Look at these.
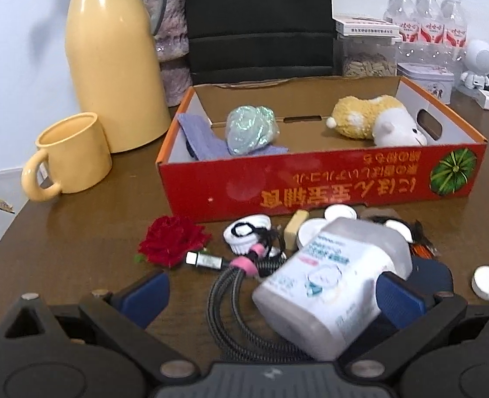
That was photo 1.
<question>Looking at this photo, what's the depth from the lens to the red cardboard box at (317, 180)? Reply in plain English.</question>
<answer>The red cardboard box at (317, 180) has a depth from the camera of 285 mm.</answer>
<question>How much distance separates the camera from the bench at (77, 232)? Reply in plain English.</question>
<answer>The z-distance from the camera to the bench at (77, 232) is 330 mm.</answer>
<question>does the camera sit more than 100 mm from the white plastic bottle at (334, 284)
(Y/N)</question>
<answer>Y</answer>
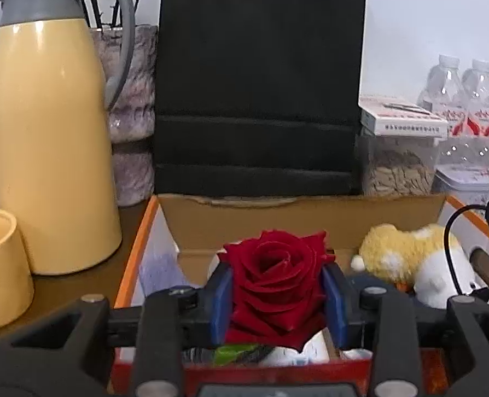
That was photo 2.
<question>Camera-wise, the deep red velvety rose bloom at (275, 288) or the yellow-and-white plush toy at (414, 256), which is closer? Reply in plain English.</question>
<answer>Comparing the deep red velvety rose bloom at (275, 288) and the yellow-and-white plush toy at (414, 256), the smaller distance from the camera belongs to the deep red velvety rose bloom.</answer>
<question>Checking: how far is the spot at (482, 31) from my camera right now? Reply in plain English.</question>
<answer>By my estimate, the spot at (482, 31) is 539 mm from the camera.</answer>
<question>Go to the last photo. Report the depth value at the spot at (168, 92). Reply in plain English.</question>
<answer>Along the camera's viewing axis, the spot at (168, 92) is 489 mm out.</answer>
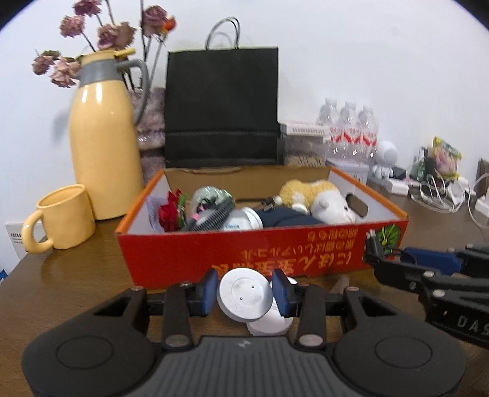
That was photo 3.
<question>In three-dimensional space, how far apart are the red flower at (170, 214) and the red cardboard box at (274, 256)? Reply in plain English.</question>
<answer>The red flower at (170, 214) and the red cardboard box at (274, 256) are 147 mm apart.</answer>
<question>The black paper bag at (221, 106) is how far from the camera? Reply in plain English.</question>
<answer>The black paper bag at (221, 106) appears at a camera distance of 451 mm.</answer>
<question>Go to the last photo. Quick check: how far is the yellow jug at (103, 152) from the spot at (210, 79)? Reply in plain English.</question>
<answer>Straight-line distance, the yellow jug at (103, 152) to the spot at (210, 79): 273 mm.</answer>
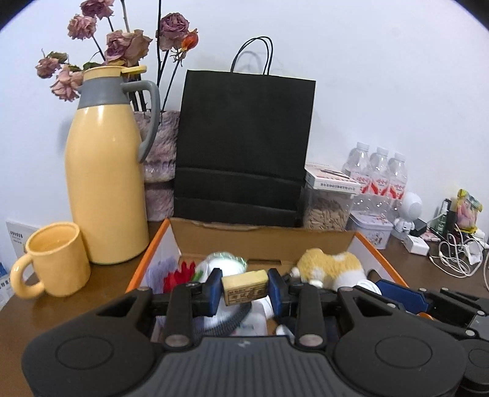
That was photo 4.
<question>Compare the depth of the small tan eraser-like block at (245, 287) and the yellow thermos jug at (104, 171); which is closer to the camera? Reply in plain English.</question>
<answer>Depth-wise, of the small tan eraser-like block at (245, 287) and the yellow thermos jug at (104, 171), the nearer is the small tan eraser-like block.</answer>
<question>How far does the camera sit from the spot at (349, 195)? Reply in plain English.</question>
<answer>The spot at (349, 195) has a depth from the camera of 416 mm.</answer>
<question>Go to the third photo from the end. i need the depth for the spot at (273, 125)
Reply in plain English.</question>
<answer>From the lens, the spot at (273, 125) is about 500 mm away.</answer>
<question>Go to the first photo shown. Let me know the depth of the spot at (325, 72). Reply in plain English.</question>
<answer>The distance from the camera to the spot at (325, 72) is 534 mm.</answer>
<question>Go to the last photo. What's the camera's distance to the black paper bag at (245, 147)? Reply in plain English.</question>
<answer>Relative to the camera, the black paper bag at (245, 147) sits at a depth of 418 mm.</answer>
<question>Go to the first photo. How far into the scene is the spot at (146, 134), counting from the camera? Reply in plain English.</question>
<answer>In camera coordinates, the spot at (146, 134) has a depth of 468 mm.</answer>
